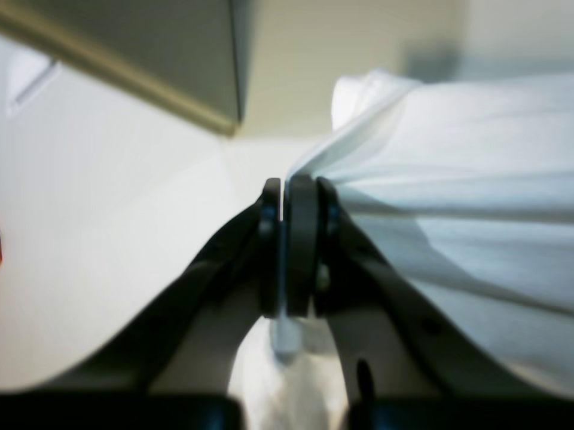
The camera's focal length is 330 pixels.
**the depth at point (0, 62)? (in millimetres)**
About 613 mm.

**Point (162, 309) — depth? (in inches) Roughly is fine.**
About 3 in.

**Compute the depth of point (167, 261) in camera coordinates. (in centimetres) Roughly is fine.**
About 29 cm.

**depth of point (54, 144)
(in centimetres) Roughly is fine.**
About 45 cm.

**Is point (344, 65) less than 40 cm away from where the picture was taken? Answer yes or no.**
Yes.

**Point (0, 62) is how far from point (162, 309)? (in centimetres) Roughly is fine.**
About 80 cm.

